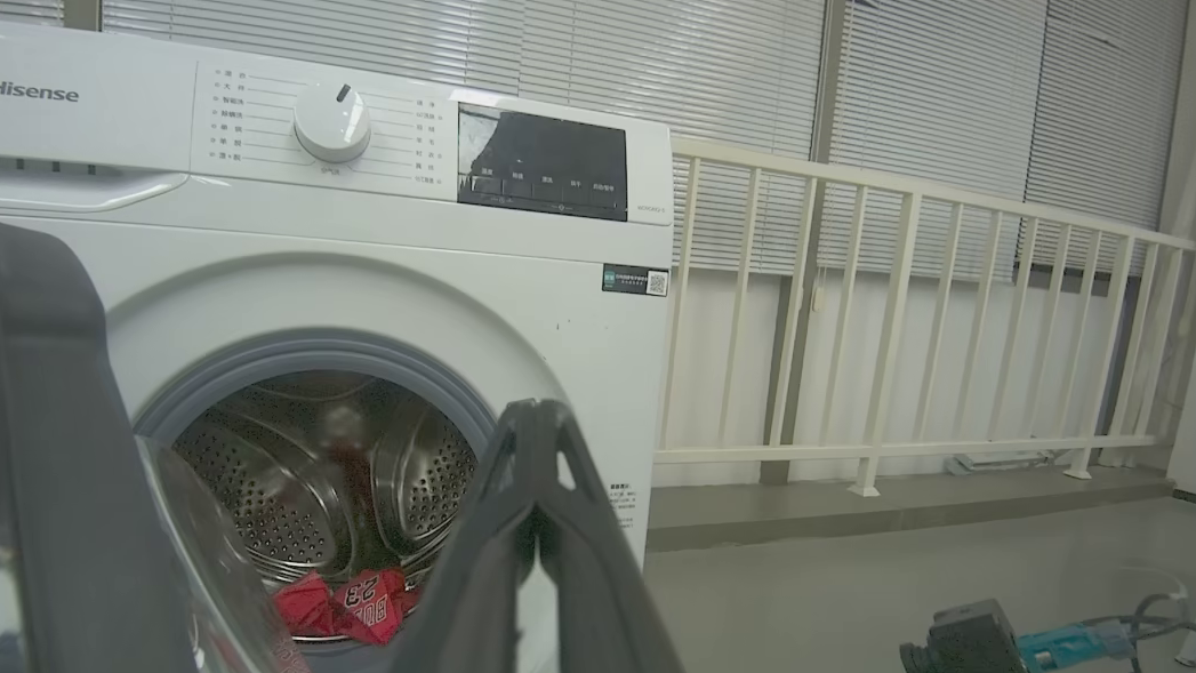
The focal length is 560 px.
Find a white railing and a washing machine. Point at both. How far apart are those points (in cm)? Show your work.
White railing: pixel (1080, 231), depth ≈ 195.5 cm
Washing machine: pixel (369, 245), depth ≈ 43.3 cm
Difference in the image plane ≈ 215.7 cm
Depth difference = 195.5 − 43.3 = 152.2 cm
Total distance = √(difference in the image plane² + depth difference²) = √(215.7² + 152.2²) = 264.0 cm
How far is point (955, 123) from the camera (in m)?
1.809
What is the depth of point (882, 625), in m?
1.235
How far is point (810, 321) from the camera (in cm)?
176.1
